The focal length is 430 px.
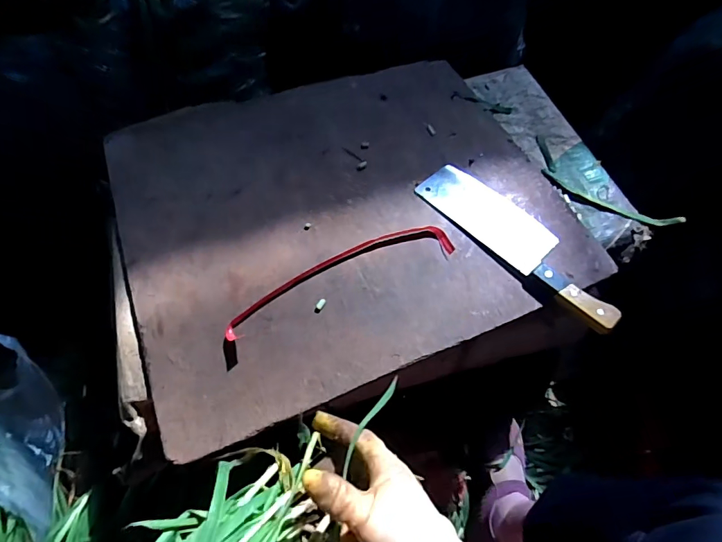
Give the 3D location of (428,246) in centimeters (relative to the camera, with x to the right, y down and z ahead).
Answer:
(8.0, -2.9, 51.2)

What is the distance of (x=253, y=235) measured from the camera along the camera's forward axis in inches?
20.60

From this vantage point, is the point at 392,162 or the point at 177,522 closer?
the point at 177,522

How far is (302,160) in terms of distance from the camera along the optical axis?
583 millimetres

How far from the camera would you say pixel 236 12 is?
0.681 m

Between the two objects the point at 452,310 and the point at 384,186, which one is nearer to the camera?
the point at 452,310

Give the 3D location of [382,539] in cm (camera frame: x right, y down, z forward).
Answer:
(1.5, 18.5, 29.8)

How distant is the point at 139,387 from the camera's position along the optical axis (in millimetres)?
452

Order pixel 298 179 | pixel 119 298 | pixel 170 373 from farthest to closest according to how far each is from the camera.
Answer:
1. pixel 298 179
2. pixel 119 298
3. pixel 170 373

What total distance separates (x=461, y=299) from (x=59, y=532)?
1.934ft

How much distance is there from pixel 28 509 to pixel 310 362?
439mm

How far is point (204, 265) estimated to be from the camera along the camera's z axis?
19.94 inches

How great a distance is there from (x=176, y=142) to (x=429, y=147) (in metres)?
0.352

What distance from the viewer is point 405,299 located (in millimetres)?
481

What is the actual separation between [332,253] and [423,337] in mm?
145

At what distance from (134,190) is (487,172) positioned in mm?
458

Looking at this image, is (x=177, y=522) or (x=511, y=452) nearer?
(x=177, y=522)

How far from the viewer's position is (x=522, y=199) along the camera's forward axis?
1.787 ft

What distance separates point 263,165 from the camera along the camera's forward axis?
58.4 cm

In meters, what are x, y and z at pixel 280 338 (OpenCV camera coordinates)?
(-0.086, 0.072, 0.461)

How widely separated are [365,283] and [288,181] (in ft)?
0.596

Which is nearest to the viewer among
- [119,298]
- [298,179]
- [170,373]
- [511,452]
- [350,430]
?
[350,430]

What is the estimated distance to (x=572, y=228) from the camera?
0.520 m
